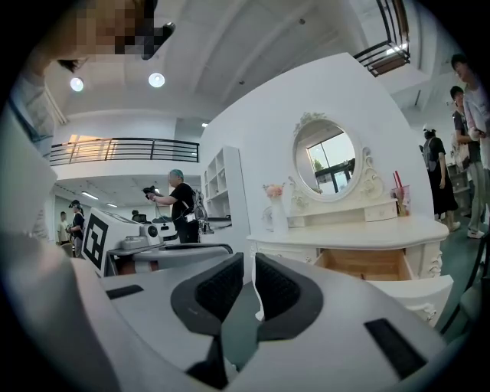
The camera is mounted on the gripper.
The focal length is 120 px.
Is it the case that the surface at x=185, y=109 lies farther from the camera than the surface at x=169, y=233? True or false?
True.
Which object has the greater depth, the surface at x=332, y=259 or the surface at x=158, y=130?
It would be the surface at x=158, y=130.
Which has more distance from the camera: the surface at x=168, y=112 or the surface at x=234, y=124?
It's the surface at x=168, y=112.
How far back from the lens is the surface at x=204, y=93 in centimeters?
354cm from the camera.
